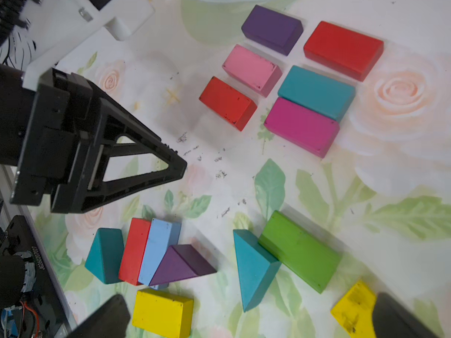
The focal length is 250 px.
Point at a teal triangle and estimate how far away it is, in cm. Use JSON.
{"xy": [254, 268], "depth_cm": 18.8}
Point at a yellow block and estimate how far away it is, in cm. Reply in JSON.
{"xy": [356, 315], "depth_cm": 16.6}
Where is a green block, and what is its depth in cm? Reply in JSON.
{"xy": [300, 249], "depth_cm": 19.1}
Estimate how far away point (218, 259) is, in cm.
23.5
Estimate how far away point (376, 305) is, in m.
0.09
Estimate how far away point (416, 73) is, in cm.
19.6
